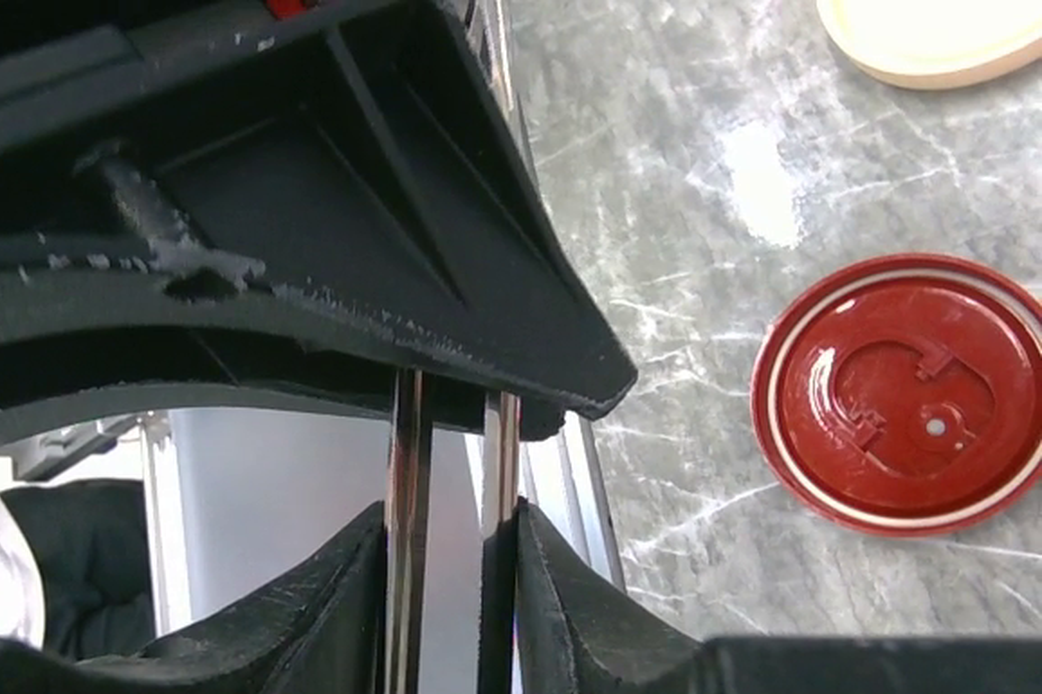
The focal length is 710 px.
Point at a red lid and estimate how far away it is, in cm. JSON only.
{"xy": [895, 395], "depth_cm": 30.2}
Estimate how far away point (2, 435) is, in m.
0.124
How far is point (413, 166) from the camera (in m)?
0.120
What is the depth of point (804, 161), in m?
0.335
